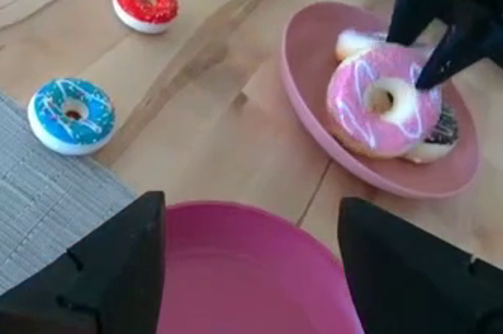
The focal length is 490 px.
**Considering only the image's vertical axis, to reach the red donut at pixel (145, 0), which way does the red plate at pixel (437, 179) need to move?**
up

**When the pink-frosted donut at pixel (377, 74) is moved to the red plate at pixel (437, 179), is the motion up or down in the image?**
down

**If the robot picked up the red donut at pixel (145, 0), would it need to carry it left or right to reach the pink-frosted donut at pixel (377, 74)?**
right

**The red plate at pixel (437, 179) is where the red donut at pixel (145, 0) has to end up. Which way does it move, left or right?**
right

